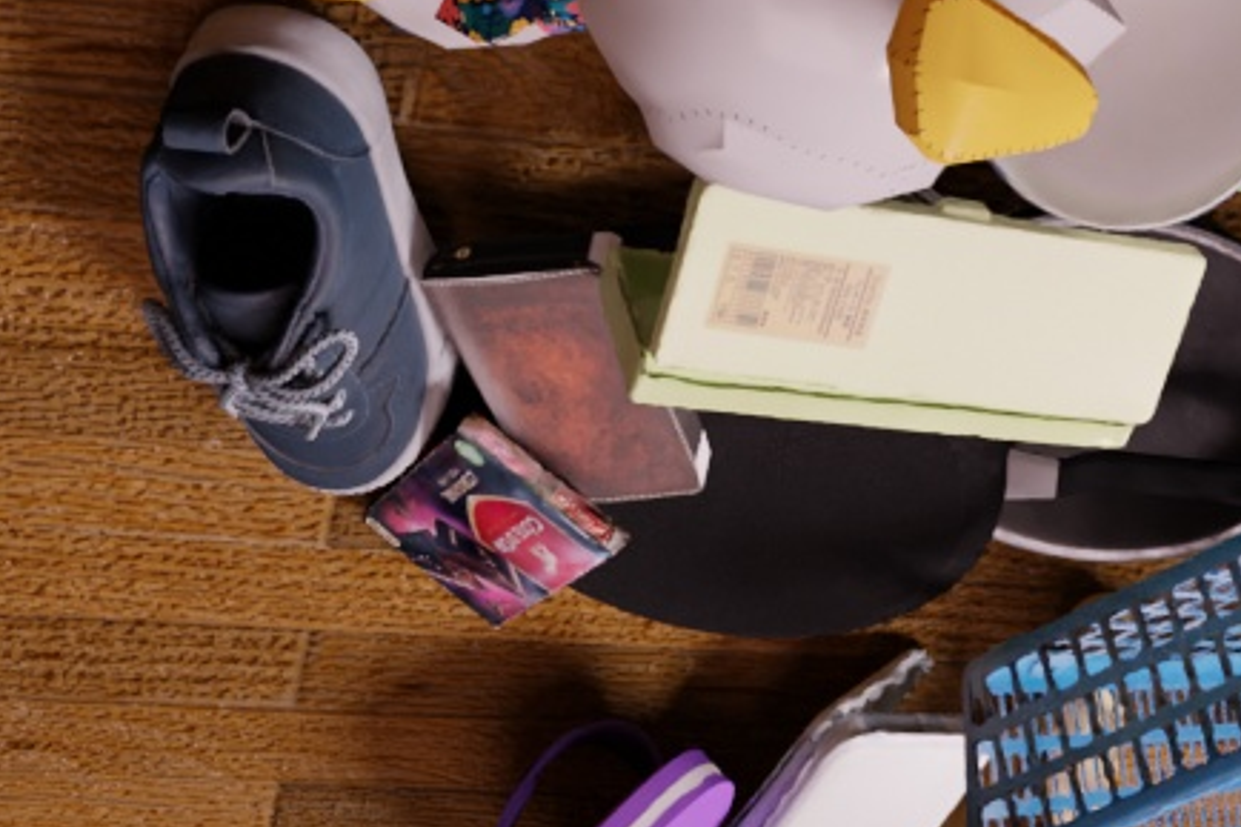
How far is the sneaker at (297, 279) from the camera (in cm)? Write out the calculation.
Edge pixels: (238, 5), (340, 497)
Actual size across the view ≈ 17.4 cm
Size in the image = sqrt((340 - 238)^2 + (497 - 5)^2) = 502 px
Focal length ≈ 2620 px
Depth = focal length * actual size / size in the image = 2620 * 17.4 / 502 = 90.8 cm
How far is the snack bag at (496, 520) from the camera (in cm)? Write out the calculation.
Edge pixels: (418, 460), (569, 586)
Actual size across the view ≈ 7.6 cm
Size in the image = sqrt((569 - 418)^2 + (586 - 460)^2) = 197 px
Depth = focal length * actual size / size in the image = 2620 * 7.6 / 197 = 101.1 cm
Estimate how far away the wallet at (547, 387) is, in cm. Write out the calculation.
Edge pixels: (508, 244), (625, 504)
Actual size across the view ≈ 10.3 cm
Size in the image = sqrt((625 - 508)^2 + (504 - 244)^2) = 285 px
Depth = focal length * actual size / size in the image = 2620 * 10.3 / 285 = 94.7 cm
